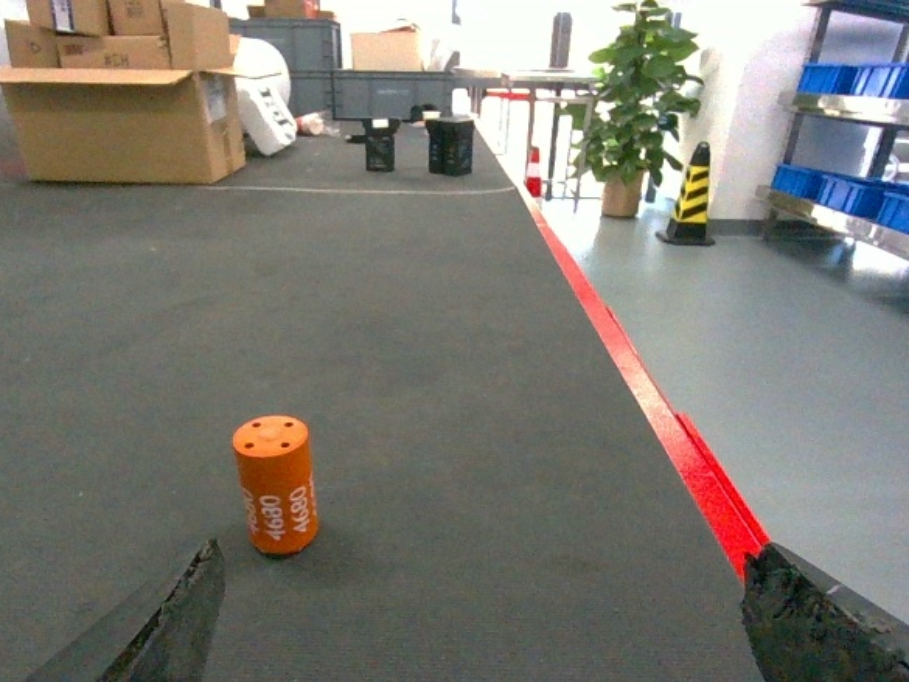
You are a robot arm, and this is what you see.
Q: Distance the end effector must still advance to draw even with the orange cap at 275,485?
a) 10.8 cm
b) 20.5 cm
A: b
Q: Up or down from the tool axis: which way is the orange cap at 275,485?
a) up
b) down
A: b
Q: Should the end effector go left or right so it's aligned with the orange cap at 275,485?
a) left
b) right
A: a
